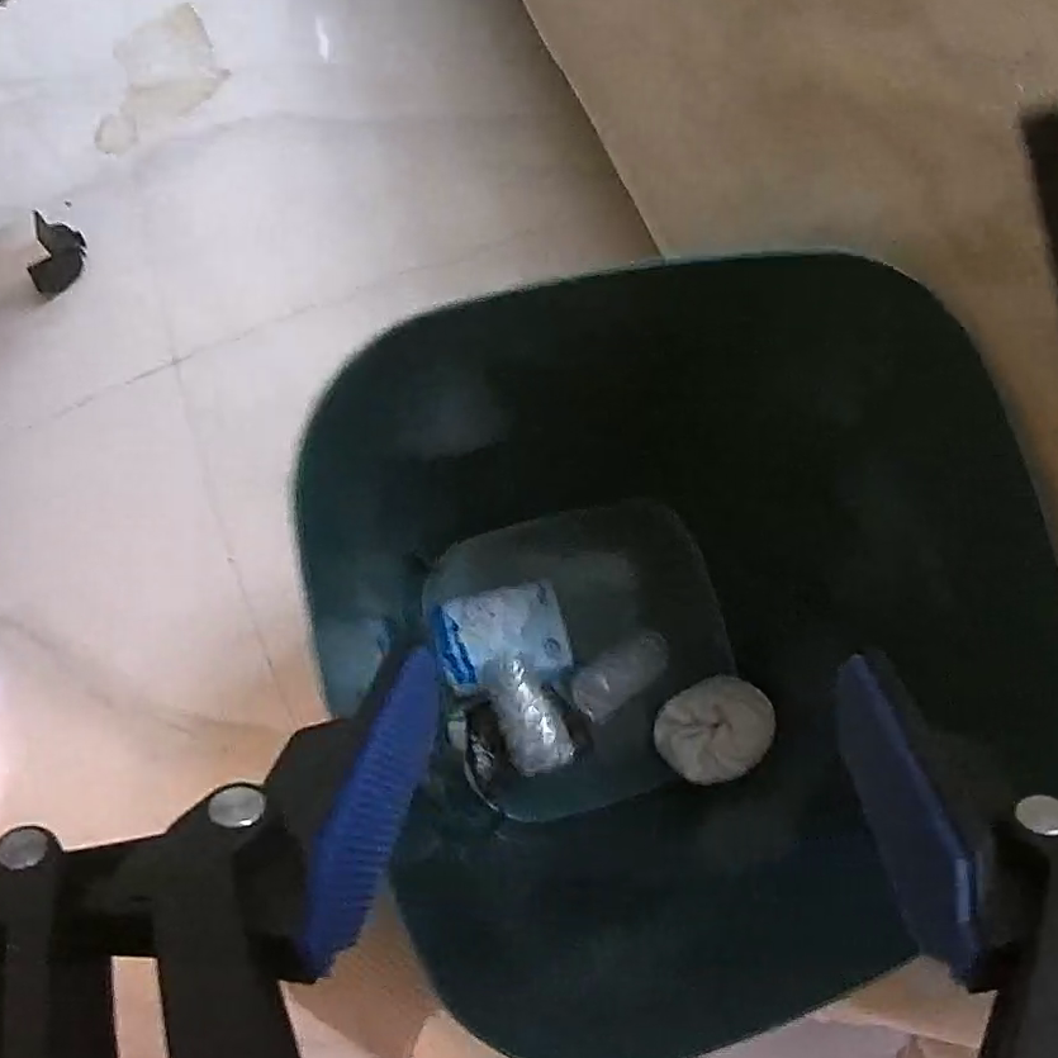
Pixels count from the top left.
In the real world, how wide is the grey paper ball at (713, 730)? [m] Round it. 0.07 metres
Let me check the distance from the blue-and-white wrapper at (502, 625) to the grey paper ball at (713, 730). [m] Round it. 0.14 metres
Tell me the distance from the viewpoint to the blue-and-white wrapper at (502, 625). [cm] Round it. 44 centimetres
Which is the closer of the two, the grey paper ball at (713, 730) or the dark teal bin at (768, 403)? the dark teal bin
